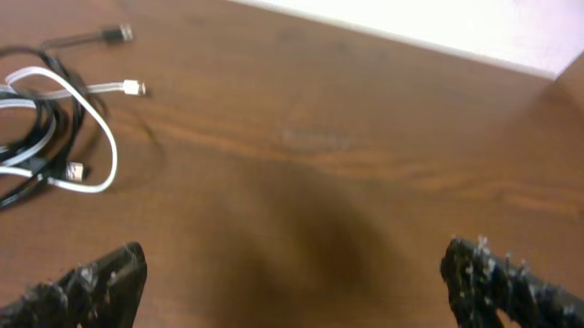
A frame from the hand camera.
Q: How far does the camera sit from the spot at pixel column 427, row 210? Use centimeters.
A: 30.3 cm
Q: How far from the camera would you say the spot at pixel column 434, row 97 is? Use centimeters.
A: 44.7 cm
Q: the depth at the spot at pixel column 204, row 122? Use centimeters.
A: 31.3 cm
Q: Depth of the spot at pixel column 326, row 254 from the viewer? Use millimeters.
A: 248 mm
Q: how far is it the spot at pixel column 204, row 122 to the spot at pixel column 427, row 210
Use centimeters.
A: 24.9 cm
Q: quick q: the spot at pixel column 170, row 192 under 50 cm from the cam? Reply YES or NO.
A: YES
